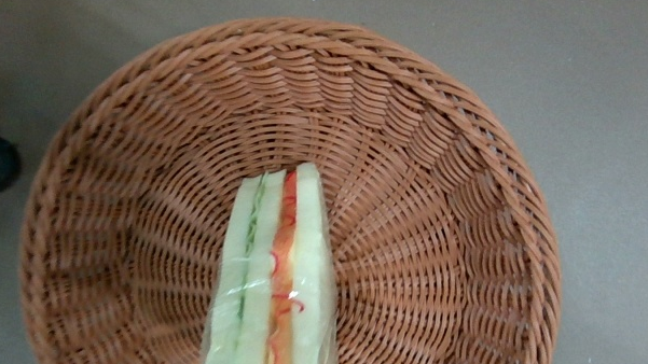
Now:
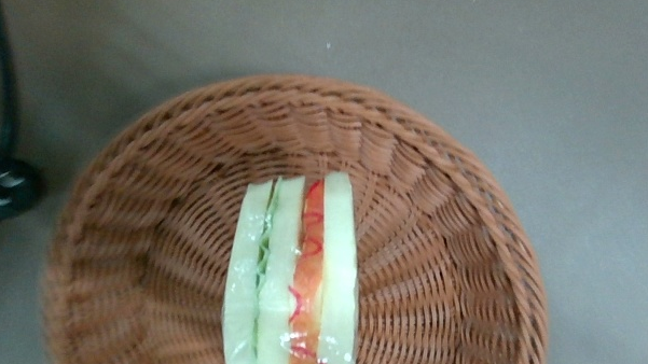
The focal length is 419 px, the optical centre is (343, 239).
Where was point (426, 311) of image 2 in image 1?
[430, 272]
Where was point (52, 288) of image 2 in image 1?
[28, 261]
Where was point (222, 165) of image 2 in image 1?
[208, 127]
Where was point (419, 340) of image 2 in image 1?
[424, 303]
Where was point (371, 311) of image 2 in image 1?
[371, 273]
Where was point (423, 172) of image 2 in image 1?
[419, 118]
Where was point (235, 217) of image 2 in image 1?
[223, 182]
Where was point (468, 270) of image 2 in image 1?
[472, 224]
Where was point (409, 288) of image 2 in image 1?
[410, 246]
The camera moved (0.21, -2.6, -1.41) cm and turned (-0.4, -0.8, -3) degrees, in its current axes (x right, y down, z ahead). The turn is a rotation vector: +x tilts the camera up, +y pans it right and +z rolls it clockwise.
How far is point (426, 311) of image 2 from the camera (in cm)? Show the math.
Same point in image 1: (430, 272)
Lens distortion: small
Corrected for the turn = (430, 272) rotated by (0.4, 0.8, 3) degrees = (434, 274)
Shift in y = 274 - 311 = -37 px
Pixels from centre = 274 - 239 = 35 px
Depth = (focal length × move down - pixels from centre × move ahead) / shift = (419 × (-2.6) - 35 × (-1.41)) / (-37) = (-1089.4 - (-49.35)) / (-37) = -1040.05 / (-37) = 28.1 cm
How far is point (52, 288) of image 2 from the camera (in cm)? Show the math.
Same point in image 1: (28, 261)
Lens distortion: small
Corrected for the turn = (28, 261) rotated by (0.4, 0.8, 3) degrees = (36, 242)
Shift in y = 242 - 288 = -46 px
Pixels from centre = 242 - 239 = 3 px
Depth = (focal length × move down - pixels from centre × move ahead) / shift = (419 × (-2.6) - 3 × (-1.41)) / (-46) = (-1089.4 - (-4.23)) / (-46) = -1085.17 / (-46) = 23.6 cm
